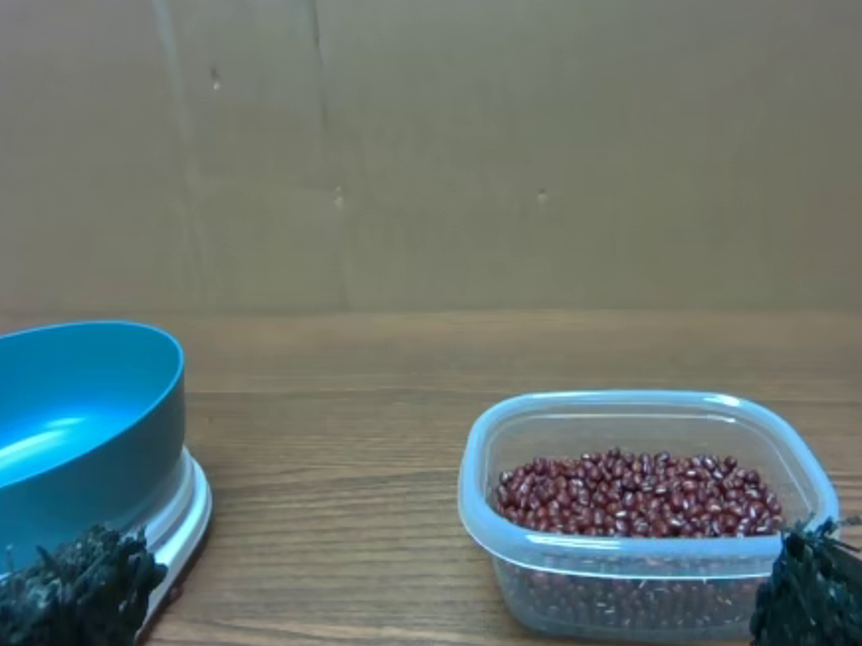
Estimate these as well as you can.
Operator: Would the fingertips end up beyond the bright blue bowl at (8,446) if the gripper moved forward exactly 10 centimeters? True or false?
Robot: false
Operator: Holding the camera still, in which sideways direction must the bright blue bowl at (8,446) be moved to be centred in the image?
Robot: right
